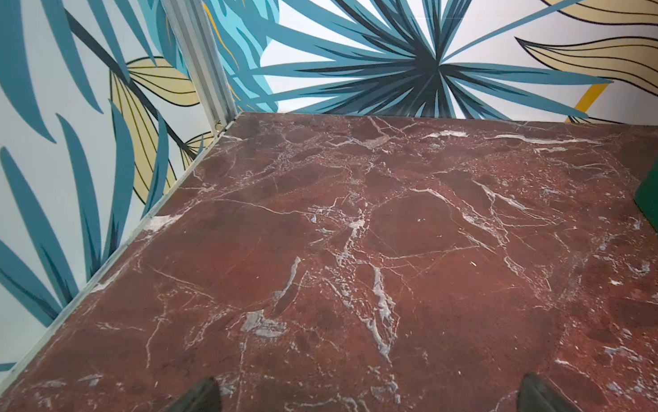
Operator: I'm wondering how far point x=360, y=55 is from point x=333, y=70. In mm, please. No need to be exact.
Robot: 43
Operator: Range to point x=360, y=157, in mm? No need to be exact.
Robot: 343
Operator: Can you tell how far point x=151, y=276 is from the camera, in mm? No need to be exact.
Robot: 256
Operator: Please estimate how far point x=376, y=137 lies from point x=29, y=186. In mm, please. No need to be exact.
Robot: 322
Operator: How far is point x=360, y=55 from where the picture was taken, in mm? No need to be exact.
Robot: 405
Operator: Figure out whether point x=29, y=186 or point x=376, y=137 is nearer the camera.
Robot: point x=29, y=186
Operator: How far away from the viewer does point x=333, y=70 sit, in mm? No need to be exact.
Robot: 427
